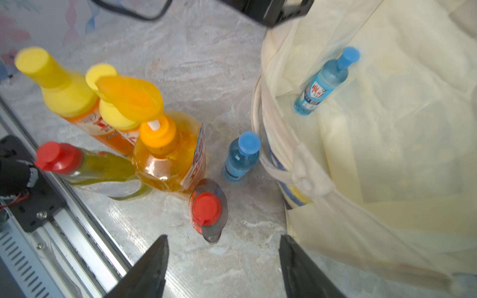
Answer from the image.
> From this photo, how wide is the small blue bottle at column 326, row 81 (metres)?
~0.047m.
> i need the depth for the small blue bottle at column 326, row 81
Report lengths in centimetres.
~33.7cm.
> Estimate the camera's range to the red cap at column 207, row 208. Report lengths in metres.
~0.161m.
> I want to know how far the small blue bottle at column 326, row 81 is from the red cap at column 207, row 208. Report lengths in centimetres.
~33.4cm.
